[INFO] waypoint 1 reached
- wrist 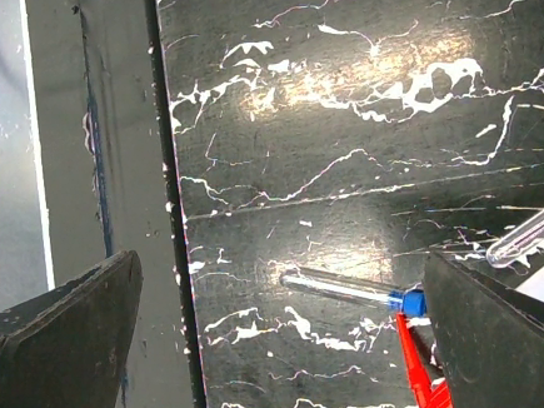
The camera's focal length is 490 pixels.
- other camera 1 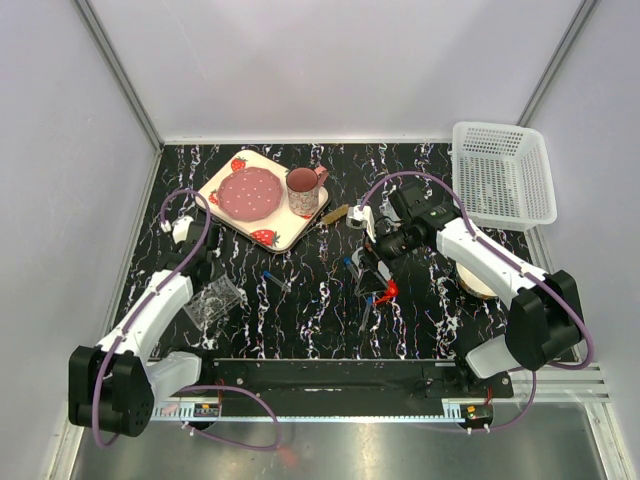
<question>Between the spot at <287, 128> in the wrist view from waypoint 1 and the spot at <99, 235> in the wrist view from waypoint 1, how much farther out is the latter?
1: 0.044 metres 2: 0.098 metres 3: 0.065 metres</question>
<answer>3</answer>
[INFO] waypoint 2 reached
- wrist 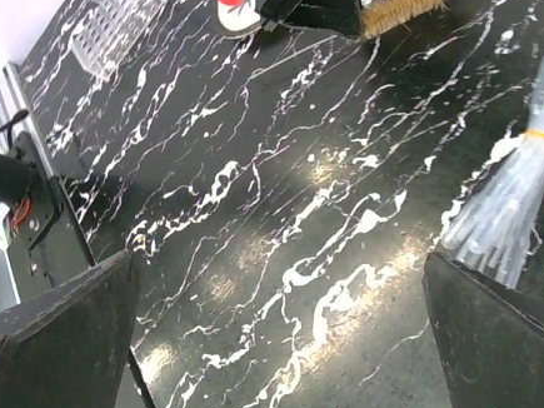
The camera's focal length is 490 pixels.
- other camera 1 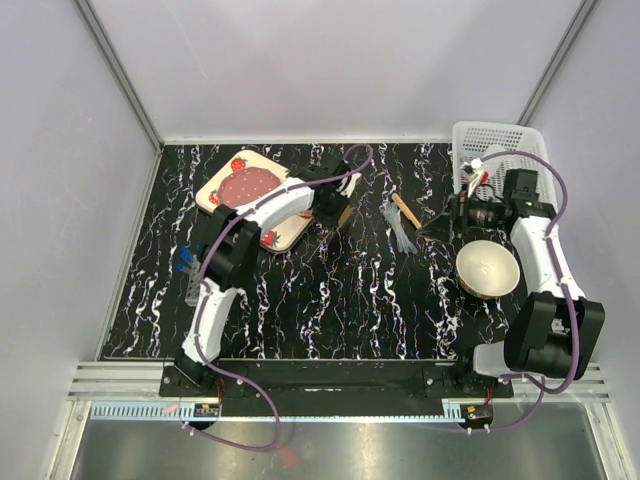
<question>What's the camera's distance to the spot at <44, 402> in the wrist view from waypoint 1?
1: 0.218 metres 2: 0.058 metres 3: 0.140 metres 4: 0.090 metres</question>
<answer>4</answer>
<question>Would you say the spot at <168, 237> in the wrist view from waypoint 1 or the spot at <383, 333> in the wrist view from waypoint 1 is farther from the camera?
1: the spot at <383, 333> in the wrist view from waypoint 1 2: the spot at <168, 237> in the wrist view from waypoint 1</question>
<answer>2</answer>
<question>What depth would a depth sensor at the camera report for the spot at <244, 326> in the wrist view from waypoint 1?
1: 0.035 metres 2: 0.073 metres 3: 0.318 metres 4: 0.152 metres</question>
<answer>3</answer>
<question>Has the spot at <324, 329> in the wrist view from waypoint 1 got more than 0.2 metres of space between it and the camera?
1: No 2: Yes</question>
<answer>2</answer>
